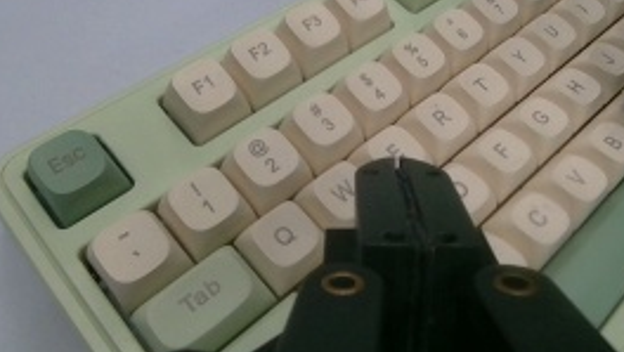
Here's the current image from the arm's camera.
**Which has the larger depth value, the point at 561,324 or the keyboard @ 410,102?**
the keyboard @ 410,102

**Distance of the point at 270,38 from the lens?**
5.8 in

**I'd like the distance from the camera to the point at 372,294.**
2.6 in

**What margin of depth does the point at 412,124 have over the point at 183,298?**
1.2 in

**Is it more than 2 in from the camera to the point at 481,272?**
yes

